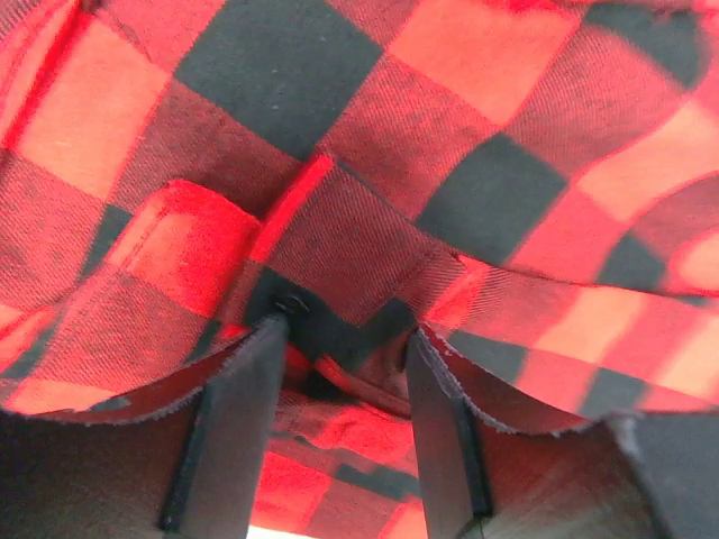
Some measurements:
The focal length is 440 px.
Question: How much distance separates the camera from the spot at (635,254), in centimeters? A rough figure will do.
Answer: around 17 centimeters

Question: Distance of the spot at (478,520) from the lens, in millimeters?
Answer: around 65 millimeters

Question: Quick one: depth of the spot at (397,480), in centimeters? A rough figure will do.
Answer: around 19 centimeters

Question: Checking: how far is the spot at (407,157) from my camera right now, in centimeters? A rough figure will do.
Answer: around 13 centimeters

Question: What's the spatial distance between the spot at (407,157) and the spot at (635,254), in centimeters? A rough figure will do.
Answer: around 11 centimeters

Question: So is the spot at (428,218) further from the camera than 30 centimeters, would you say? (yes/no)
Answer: no

